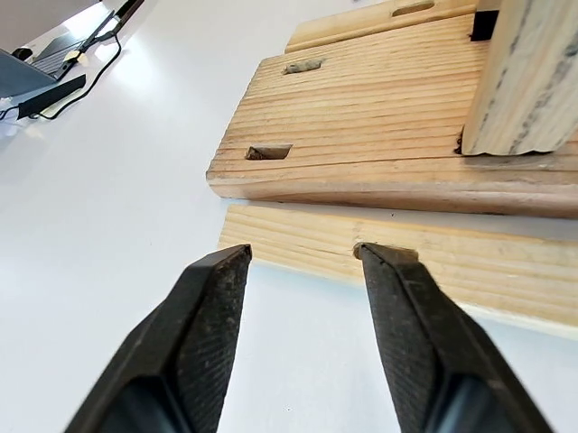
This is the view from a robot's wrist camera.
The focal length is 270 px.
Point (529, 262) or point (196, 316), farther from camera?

point (529, 262)

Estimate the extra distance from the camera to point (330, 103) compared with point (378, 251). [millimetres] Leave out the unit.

96

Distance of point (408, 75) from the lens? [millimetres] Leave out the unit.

169

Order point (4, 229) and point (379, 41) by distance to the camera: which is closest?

point (379, 41)

